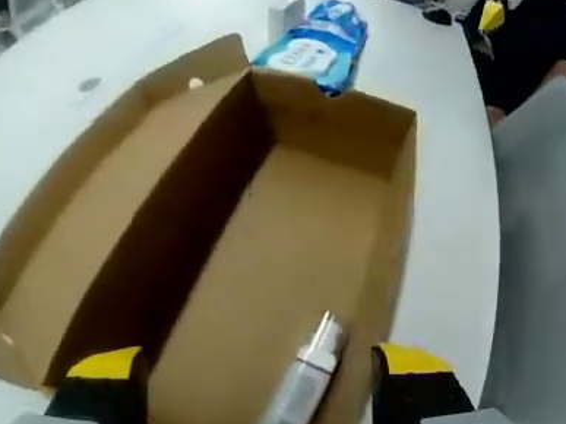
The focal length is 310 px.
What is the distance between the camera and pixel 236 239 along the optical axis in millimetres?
260

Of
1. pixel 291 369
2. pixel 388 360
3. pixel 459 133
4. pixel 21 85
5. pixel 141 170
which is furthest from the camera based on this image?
pixel 21 85

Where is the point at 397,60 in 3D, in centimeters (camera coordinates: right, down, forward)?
(20.0, -25.9, 46.2)

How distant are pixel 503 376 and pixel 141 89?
0.492 meters

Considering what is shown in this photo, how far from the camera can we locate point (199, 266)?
24.3 cm

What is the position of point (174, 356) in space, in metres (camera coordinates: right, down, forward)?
(-0.079, 0.107, 0.202)

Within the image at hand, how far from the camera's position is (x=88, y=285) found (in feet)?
0.462

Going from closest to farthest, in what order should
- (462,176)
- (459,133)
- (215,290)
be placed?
(215,290) < (462,176) < (459,133)

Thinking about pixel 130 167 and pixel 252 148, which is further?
pixel 252 148

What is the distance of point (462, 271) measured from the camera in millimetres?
256

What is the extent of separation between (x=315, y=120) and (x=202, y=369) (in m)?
0.232

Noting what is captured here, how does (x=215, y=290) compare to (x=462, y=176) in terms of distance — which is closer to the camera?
(x=215, y=290)

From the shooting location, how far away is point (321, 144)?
0.301 meters

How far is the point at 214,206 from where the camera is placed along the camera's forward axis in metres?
0.263

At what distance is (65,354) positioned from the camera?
0.125m

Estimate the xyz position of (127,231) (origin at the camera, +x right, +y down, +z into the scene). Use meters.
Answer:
(-0.091, 0.012, 0.165)

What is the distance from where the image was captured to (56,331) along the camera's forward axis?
0.127m

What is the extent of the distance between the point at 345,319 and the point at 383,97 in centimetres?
30.7

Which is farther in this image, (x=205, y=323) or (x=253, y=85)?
(x=253, y=85)

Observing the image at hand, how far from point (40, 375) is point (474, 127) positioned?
1.752ft

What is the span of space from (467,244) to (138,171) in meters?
0.307

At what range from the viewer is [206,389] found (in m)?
0.190

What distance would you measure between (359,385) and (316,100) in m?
0.224
